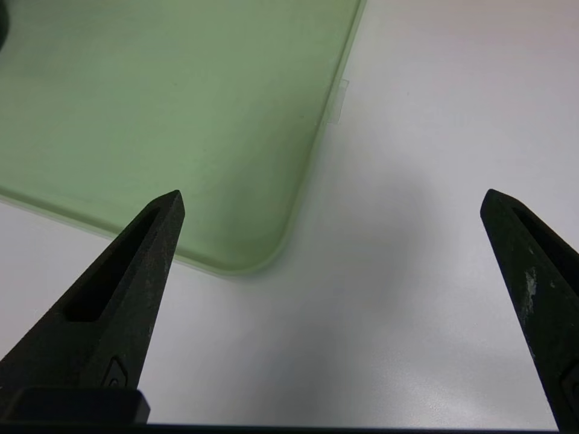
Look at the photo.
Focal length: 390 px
**Say the depth of the spot at pixel <28, 84>. Tell me briefly.**
It's roughly 298 mm from the lens.

**Check whether the distance from the camera to the spot at pixel <271, 179> is below 400 mm. Answer yes or no.**
Yes.

**Does the spot at pixel <212, 194> lie beyond 100 mm of the camera? Answer yes or no.**
Yes.

**Let me know whether the spot at pixel <455, 168> is farther from the camera than 110 mm. Answer yes or no.**
Yes.

**quick check: the spot at pixel <331, 264> or the spot at pixel <142, 146> closer to cam? Tell me briefly.**
I'd say the spot at pixel <331, 264>.

